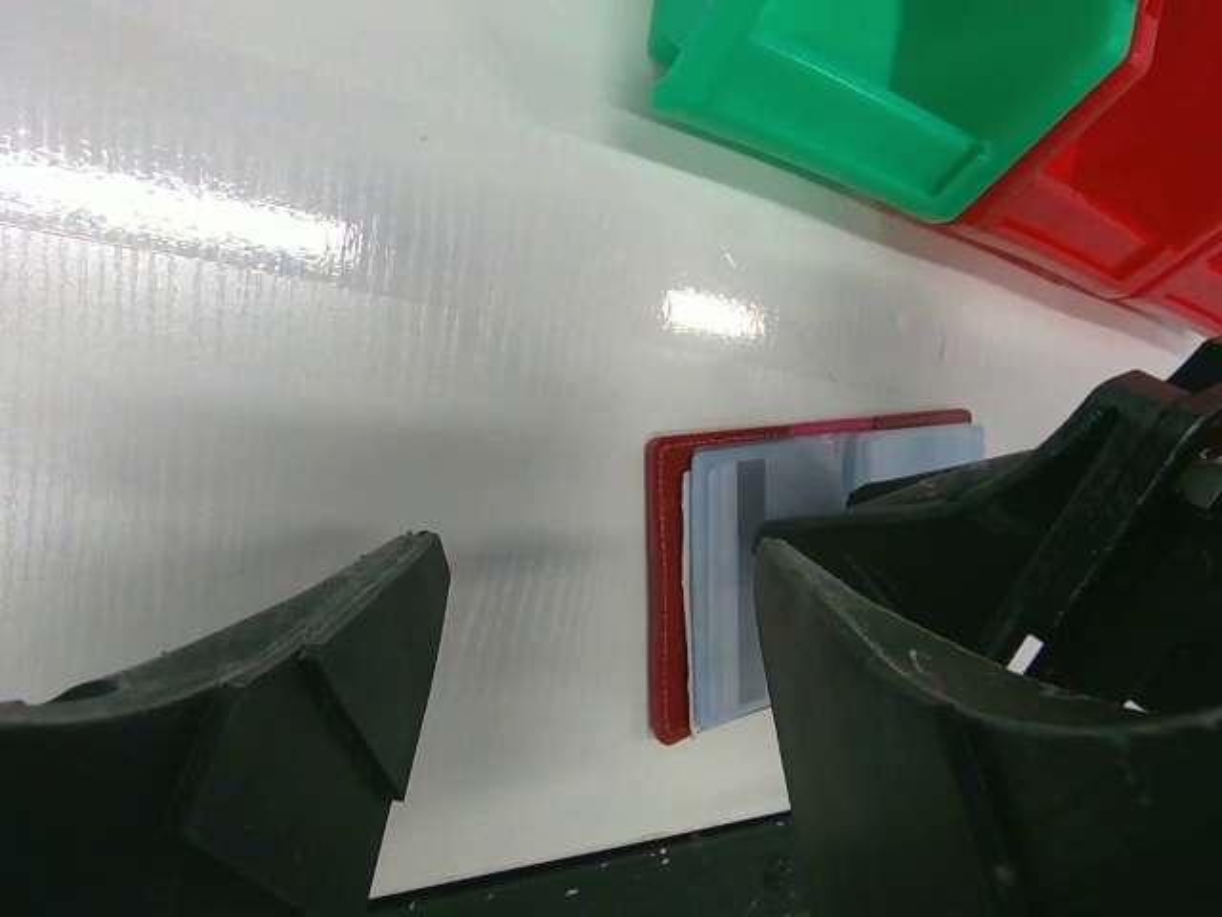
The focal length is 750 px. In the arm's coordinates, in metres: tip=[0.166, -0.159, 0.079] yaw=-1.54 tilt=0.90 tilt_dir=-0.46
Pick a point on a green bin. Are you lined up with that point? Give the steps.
Green bin: at (978, 85)
Spot straight below the gripper: (475, 495)
Error right in the image ≈ 0.157 m
Error up in the image ≈ 0.127 m
Image right, in the arm's axes = (cos(yaw), sin(yaw)) = (cos(-1.54), sin(-1.54)) = (0.031, -1.000)
Image up, in the arm's axes = (-sin(yaw), cos(yaw)) = (1.000, 0.031)
Move = error right × image right + error up × image up = 0.157 × (0.031, -1.000) + 0.127 × (1.000, 0.031) = (0.132, -0.153) m
Goal = tip + move = (0.166, -0.159) + (0.132, -0.153) = (0.298, -0.312) m
Length of the move = √(0.132² + (-0.153)²) = 0.202 m
Lined up (within 0.02 m)? 0.202 ≥ 0.02, so no
